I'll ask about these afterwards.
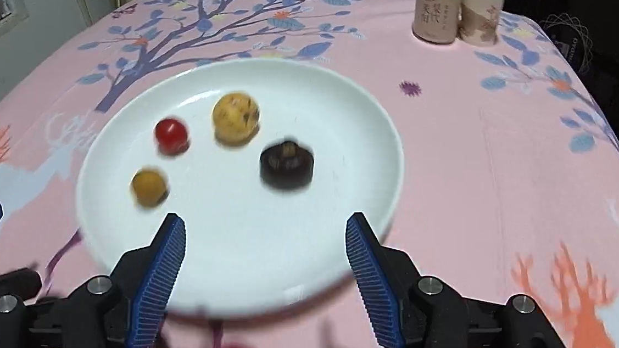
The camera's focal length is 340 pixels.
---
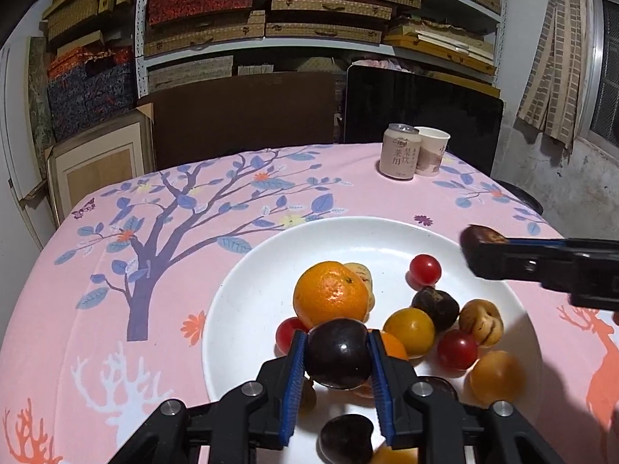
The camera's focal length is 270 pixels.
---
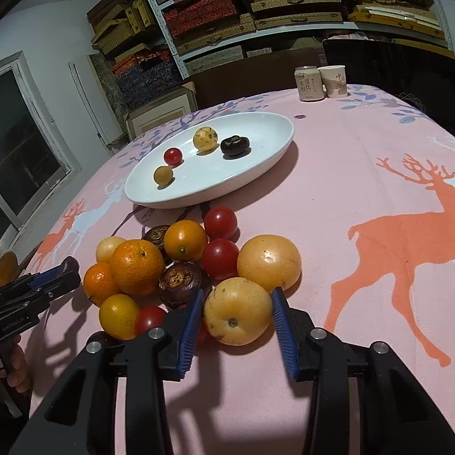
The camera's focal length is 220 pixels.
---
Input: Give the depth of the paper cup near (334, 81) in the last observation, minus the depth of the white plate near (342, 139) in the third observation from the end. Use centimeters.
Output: 8.9
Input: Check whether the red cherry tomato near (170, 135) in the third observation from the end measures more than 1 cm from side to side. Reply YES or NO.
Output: YES
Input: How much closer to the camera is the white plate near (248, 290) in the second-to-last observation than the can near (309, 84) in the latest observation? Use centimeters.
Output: 18.6
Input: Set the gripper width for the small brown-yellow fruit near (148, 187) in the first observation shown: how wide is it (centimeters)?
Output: 3.0
